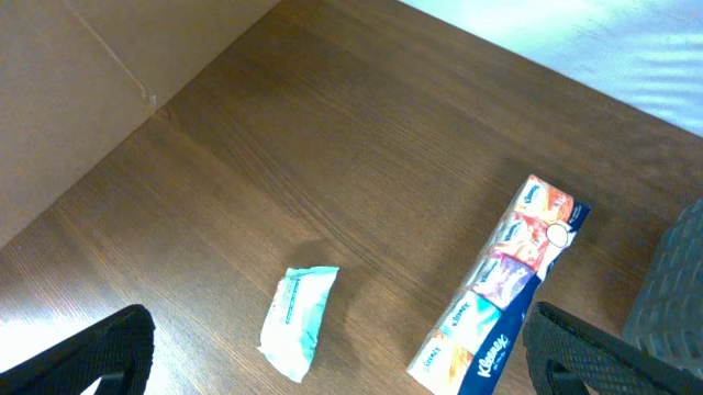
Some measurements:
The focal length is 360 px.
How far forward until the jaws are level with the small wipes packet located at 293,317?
22.0 cm
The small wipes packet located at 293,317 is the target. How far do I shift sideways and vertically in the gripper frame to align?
Left 6.3 cm, down 21.5 cm
